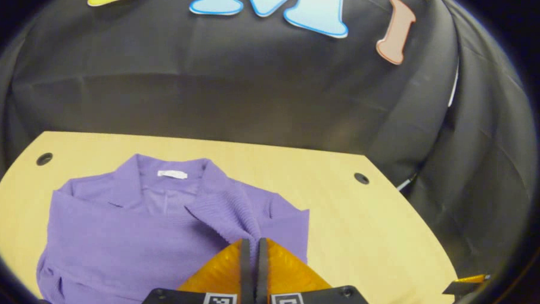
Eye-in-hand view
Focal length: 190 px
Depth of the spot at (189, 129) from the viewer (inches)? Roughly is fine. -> 19 in
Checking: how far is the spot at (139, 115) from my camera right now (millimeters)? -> 423 mm
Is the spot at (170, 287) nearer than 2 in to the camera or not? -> no
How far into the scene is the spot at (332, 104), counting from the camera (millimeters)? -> 522 mm
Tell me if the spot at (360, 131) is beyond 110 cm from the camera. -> no
